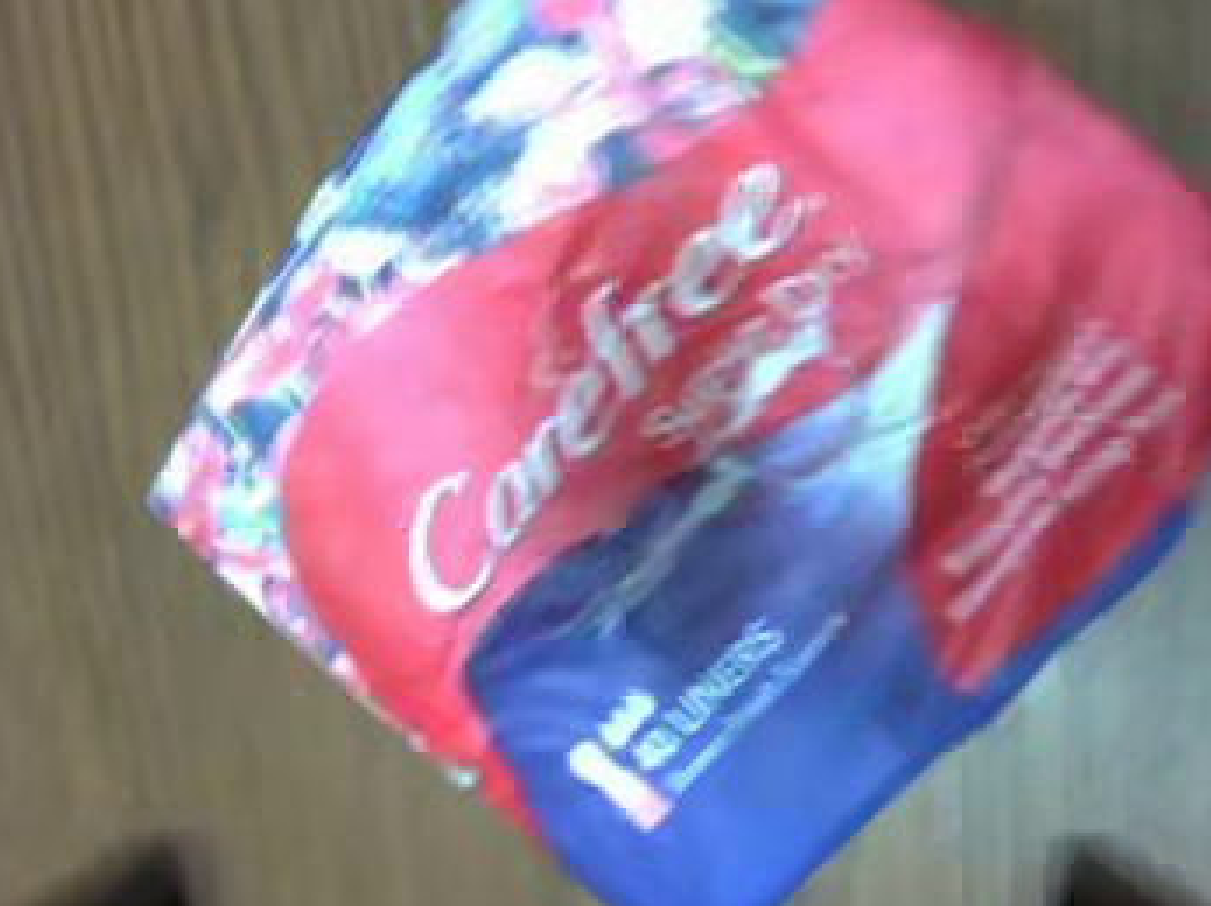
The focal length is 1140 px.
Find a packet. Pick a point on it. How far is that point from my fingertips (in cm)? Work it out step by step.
Where the fingertips would meet: pixel (614, 898), depth ≈ 9.5 cm
Packet: pixel (754, 365), depth ≈ 14.2 cm
Ahead = object depth − fingertip depth = 14.2 − 9.5 = 4.7 cm
Right of the fingertips ≈ 1.7 cm
Down from the fingertips ≈ -4.9 cm
Total distance = √(ahead² + right² + down²) = √(4.7² + 1.7² + (-4.9)²) = 7.0 cm
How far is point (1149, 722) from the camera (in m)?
0.193
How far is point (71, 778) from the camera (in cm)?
27.5
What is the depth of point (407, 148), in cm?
15.2
